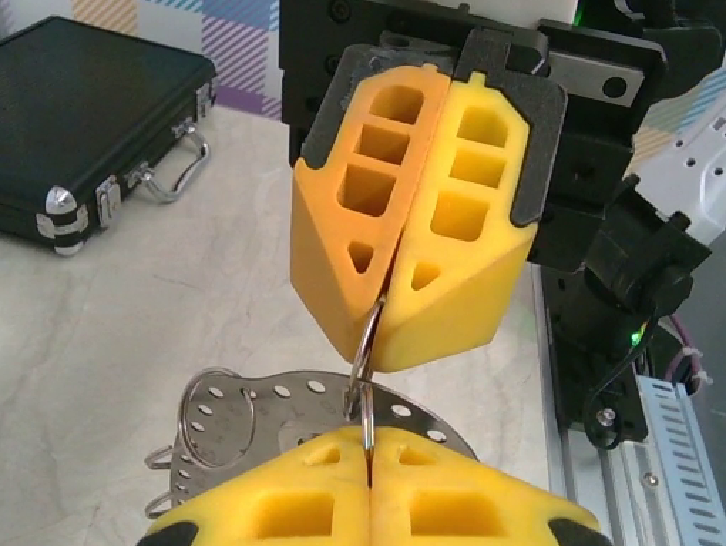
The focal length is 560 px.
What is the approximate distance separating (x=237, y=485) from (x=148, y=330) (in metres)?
0.383

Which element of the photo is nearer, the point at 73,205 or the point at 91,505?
the point at 91,505

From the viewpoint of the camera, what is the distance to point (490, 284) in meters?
0.108

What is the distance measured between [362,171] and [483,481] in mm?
65

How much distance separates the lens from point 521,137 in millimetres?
118

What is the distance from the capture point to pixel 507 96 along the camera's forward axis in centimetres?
12.4

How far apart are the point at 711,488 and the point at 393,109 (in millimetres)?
432

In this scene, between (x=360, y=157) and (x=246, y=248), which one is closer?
(x=360, y=157)

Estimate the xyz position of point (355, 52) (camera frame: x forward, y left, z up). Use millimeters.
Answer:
(132, 2, 53)

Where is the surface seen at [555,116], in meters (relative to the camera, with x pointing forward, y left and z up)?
(0.122, -0.043, 0.035)

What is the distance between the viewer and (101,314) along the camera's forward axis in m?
0.428

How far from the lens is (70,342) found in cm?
40.6

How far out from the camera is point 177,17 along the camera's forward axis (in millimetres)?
700

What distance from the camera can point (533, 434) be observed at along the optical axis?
42.3cm

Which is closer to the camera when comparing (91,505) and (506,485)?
(506,485)

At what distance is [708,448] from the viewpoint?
44.3cm

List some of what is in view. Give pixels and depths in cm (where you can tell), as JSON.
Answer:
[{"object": "flat grey perforated ring", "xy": [274, 408]}, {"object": "case", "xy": [46, 120], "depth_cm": 48.3}]

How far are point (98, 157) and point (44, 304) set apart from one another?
128 millimetres
